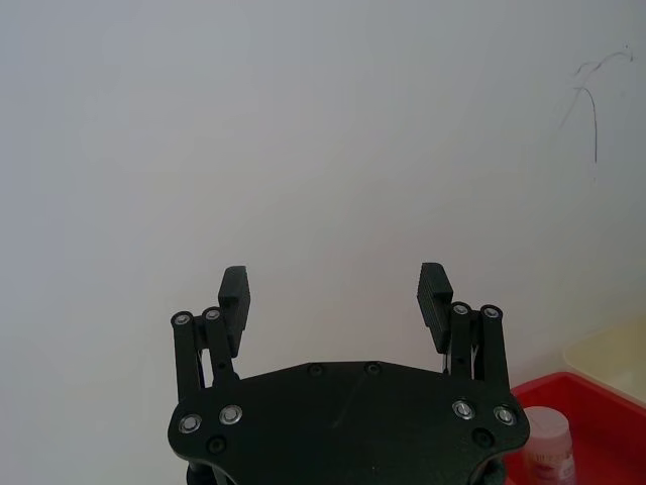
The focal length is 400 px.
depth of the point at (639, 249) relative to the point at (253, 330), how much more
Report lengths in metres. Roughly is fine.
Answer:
Approximately 0.18 m.
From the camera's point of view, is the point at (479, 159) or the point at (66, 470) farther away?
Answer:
The point at (479, 159).
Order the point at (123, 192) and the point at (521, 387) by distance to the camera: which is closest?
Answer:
The point at (123, 192).
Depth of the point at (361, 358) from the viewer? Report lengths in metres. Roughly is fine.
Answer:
Approximately 0.50 m.
